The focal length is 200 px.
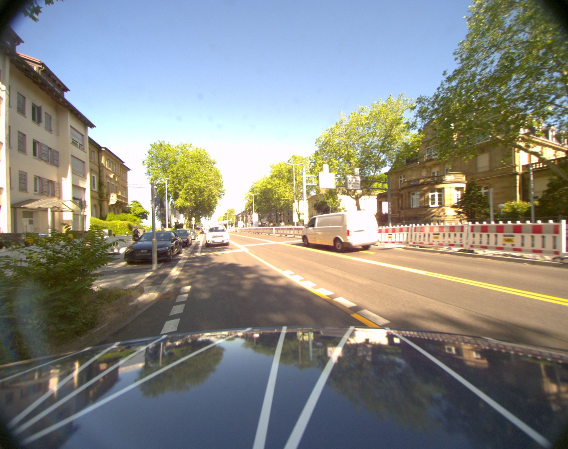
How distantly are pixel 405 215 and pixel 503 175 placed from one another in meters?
10.7

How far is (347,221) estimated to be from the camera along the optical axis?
29.3ft

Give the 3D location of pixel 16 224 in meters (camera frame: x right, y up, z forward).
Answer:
(-18.28, 0.18, 13.59)

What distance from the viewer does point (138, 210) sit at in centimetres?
3221

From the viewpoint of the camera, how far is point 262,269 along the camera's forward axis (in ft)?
25.1

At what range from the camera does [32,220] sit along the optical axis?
15650 millimetres

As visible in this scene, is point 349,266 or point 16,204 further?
point 16,204

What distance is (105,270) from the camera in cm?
311

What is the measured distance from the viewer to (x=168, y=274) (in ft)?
24.4

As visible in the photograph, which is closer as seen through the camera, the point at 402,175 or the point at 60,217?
the point at 60,217

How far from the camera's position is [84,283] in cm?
303

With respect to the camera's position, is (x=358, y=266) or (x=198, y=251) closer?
(x=358, y=266)

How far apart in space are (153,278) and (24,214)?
1676 centimetres

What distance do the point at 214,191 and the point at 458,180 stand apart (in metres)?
40.9

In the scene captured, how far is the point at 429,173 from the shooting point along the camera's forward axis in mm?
30646

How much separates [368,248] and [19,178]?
2356cm

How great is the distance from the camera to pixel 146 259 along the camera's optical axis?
27.9 ft

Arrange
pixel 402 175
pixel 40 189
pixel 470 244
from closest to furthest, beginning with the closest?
pixel 470 244 → pixel 40 189 → pixel 402 175

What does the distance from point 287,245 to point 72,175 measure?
71.1ft

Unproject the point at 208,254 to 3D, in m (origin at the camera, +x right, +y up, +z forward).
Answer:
(-4.70, -1.72, 12.31)

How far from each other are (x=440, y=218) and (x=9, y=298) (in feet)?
110

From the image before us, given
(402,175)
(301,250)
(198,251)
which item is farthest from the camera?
(402,175)

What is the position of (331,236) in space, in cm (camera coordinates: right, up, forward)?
(232, -48, 1004)
